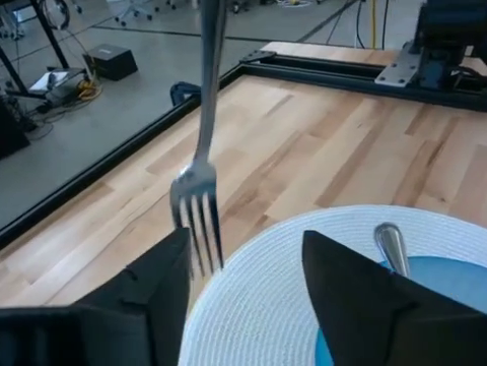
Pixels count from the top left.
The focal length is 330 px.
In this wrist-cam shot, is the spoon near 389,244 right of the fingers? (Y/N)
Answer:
Y
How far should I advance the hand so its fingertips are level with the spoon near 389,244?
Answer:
4.8 inches
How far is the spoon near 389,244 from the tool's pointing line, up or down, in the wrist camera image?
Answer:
2.8 inches down
